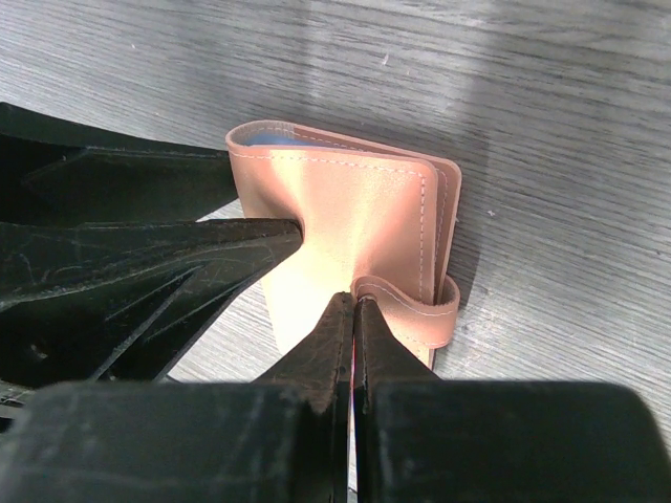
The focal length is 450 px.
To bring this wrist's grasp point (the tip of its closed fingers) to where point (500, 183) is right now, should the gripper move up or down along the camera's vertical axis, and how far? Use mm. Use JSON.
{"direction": "up", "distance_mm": 36}

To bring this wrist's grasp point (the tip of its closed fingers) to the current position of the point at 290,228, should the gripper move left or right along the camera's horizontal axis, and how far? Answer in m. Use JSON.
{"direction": "left", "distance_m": 0.021}

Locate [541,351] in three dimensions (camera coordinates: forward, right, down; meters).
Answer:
(0.149, 0.070, 0.034)

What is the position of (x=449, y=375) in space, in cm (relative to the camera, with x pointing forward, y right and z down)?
(18.2, 4.7, 5.1)

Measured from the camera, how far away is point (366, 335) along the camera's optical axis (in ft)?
0.339

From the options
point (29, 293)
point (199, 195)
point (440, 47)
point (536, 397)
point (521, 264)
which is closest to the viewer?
point (536, 397)

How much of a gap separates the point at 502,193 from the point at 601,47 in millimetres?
43

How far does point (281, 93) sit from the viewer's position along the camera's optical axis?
15.0 cm

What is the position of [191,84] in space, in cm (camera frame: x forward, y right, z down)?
(17.0, -5.3, -6.2)

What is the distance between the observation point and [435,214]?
0.413 ft

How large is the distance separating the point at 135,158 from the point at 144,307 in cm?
4.4

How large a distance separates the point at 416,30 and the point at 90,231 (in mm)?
94

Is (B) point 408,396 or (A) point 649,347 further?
(A) point 649,347

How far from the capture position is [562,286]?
13.2 cm

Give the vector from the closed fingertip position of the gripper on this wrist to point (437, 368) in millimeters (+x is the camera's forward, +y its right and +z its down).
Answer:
(34, 35, 31)

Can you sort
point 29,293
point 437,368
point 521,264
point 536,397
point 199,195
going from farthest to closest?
1. point 437,368
2. point 199,195
3. point 521,264
4. point 29,293
5. point 536,397

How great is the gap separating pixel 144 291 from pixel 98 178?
0.036 m

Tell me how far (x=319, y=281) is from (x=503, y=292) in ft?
0.209

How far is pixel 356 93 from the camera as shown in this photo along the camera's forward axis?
5.29 inches

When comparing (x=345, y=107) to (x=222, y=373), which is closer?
(x=345, y=107)

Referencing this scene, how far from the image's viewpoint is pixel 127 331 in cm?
13.0

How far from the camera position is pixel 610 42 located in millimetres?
94

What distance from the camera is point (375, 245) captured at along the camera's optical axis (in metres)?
0.141

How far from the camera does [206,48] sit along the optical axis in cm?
15.7

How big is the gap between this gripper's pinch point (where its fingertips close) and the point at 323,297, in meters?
0.022

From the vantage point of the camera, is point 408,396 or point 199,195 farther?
point 199,195

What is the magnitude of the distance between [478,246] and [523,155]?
0.111 ft
